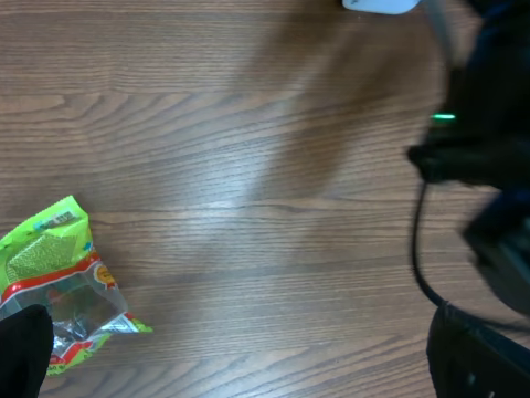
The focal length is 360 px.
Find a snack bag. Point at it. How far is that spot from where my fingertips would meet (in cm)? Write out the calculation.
Where the fingertips would meet: pixel (232, 327), depth ≈ 9.5 cm
Snack bag: pixel (41, 266), depth ≈ 31.1 cm
Forward = object depth - fingertip depth = 31.1 - 9.5 = 21.6 cm
Right of the fingertips ≈ -16.9 cm
Down from the fingertips ≈ 2.4 cm
Distance = √(forward² + right² + down²) = √(21.6² + (-16.9)² + 2.4²) = 27.5 cm
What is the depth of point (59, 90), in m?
0.366
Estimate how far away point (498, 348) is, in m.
0.067
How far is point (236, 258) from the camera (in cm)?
38.6
